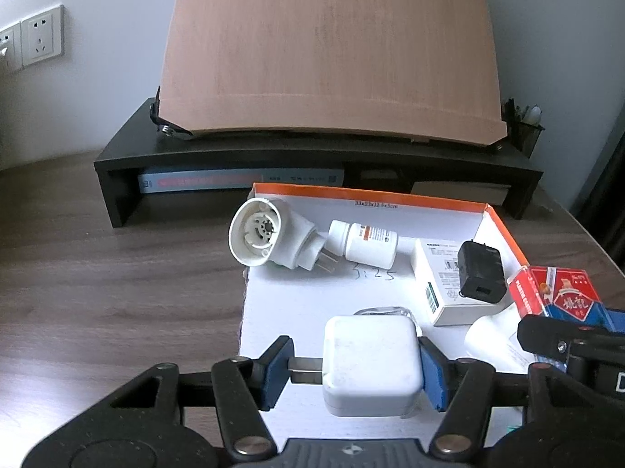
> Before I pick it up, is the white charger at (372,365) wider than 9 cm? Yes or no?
no
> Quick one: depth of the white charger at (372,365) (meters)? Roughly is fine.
Estimated at 0.12 m.
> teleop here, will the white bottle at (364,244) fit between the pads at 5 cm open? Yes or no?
yes
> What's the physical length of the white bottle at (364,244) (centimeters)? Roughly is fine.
Approximately 6 cm.
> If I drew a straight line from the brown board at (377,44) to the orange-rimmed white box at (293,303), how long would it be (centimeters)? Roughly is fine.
About 28 cm, straight-line.
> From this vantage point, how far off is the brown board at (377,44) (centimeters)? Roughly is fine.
Close to 30 cm.
